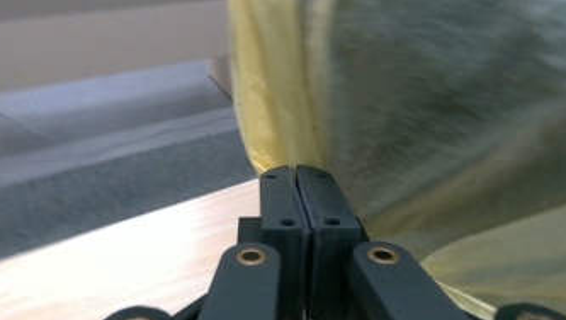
Between the point at [107, 242] and the point at [403, 150], the lens is nearest to the point at [403, 150].
The depth of the point at [318, 116] is 119 mm.
Subtracting the depth of the point at [381, 94] from that of the point at [17, 143] gives 1411 mm.
Looking through the camera, the point at [301, 113] is about 121 mm away.
The depth of the point at [126, 186] is 1354 mm.
The 3D distance between the point at [301, 113] and the point at [107, 242] comes to 304 mm.
